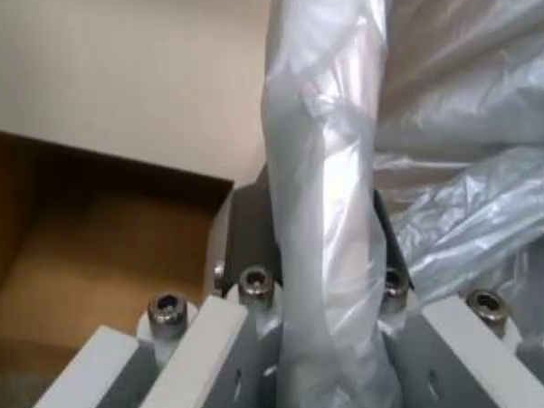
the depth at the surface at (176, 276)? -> 565 mm
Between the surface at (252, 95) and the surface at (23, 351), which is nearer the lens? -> The surface at (252, 95)
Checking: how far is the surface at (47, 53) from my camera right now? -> 289 mm
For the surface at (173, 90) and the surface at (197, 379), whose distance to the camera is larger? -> The surface at (173, 90)
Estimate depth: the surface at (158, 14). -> 278 mm
